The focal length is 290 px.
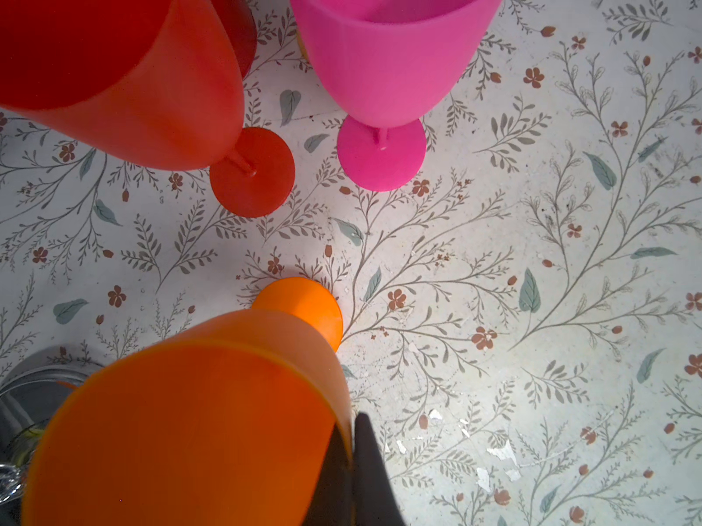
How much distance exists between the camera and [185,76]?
10.5 cm

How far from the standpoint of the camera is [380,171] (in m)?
0.250

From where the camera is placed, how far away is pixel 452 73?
0.387 feet

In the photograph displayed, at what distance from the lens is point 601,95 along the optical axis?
0.244m

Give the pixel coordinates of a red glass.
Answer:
(112, 82)

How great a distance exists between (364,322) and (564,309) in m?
0.161

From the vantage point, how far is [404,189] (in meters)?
0.250

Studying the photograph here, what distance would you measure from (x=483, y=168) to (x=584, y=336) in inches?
5.87

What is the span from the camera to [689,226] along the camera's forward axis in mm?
234

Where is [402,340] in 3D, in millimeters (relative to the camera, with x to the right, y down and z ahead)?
(43, 60, 243)

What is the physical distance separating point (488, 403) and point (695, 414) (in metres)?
0.156

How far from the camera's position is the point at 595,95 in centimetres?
24.5

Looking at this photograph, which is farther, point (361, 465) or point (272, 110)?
point (272, 110)

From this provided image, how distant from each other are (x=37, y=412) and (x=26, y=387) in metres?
0.021

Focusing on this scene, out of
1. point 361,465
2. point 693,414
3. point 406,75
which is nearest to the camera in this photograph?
point 361,465

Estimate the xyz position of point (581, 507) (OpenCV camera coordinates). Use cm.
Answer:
(17.9, 17.7, 22.8)

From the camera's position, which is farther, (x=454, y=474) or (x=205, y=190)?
(x=205, y=190)

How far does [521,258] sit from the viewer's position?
241 mm
